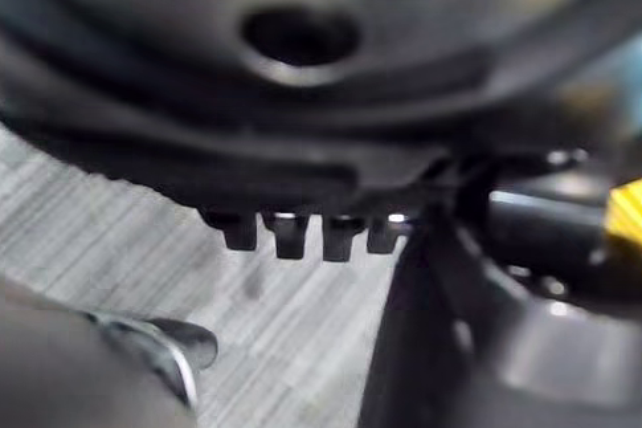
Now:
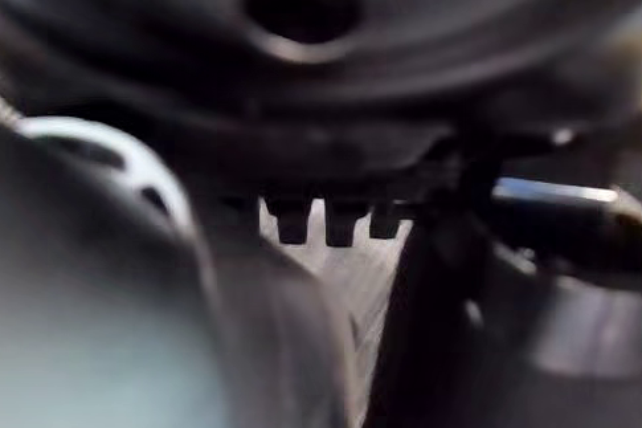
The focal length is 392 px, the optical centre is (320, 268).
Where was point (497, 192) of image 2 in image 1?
moved
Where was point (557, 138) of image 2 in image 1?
moved
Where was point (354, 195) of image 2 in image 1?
on the gripper
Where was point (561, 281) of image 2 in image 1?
moved
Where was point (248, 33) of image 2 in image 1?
moved
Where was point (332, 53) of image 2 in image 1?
moved
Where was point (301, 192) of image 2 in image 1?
on the gripper
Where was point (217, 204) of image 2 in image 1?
on the gripper
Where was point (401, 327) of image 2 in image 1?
on the gripper
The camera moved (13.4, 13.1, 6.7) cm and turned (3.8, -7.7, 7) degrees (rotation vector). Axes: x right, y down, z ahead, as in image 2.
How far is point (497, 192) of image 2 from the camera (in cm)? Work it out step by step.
In image 1: it moved, so can't triangulate
Estimated depth ≈ 5.1 cm
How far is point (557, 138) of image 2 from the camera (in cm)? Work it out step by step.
In image 1: it moved, so can't triangulate
Estimated depth ≈ 5.1 cm
